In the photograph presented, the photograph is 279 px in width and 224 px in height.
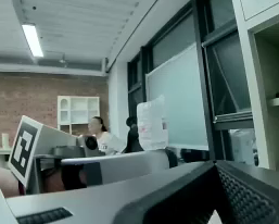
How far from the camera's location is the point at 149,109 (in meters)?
1.579

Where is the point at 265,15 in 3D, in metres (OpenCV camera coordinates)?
(0.299, -0.245, 0.280)

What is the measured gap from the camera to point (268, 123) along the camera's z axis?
34.0 cm

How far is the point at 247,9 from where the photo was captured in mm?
334

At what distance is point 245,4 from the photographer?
33.4 centimetres

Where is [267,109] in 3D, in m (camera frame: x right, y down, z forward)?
(0.329, 0.007, 0.345)

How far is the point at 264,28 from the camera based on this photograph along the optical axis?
1.047 feet

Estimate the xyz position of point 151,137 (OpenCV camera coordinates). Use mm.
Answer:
(101, 227, 1539)

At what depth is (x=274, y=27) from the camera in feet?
1.010

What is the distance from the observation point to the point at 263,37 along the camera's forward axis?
36.2 centimetres

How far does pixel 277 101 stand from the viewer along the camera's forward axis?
12.42 inches

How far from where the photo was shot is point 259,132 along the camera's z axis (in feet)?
1.133
